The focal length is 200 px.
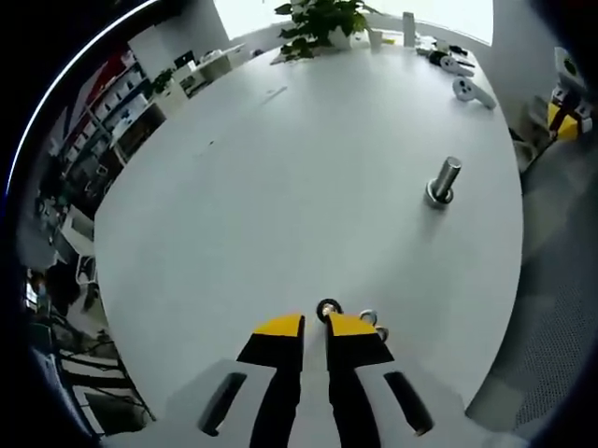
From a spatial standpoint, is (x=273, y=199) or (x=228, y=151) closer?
(x=273, y=199)

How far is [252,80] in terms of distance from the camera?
54.7 cm

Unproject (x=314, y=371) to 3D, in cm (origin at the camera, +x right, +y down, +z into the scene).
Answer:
(0.3, 14.5, 15.9)

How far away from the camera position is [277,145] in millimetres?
316

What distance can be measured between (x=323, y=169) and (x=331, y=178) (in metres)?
0.021

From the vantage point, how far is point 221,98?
1.727ft

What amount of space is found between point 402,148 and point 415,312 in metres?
0.228

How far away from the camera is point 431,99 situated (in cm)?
31.7

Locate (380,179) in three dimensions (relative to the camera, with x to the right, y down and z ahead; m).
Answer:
(0.091, -0.063, 0.243)

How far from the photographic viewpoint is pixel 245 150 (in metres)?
0.330

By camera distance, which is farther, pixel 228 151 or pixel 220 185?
pixel 228 151

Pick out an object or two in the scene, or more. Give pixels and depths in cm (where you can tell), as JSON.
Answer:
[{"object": "smooth white bench", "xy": [280, 187], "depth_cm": 27.0}, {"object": "washer", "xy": [328, 307]}, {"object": "shiny cylindrical stud", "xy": [443, 181], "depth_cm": 17.5}]

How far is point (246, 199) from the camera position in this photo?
273 mm

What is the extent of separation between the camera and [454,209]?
203mm

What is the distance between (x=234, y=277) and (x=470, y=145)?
428 mm

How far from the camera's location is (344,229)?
223 mm

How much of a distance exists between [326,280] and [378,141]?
22.3cm

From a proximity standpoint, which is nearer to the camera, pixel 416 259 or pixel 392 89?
pixel 416 259
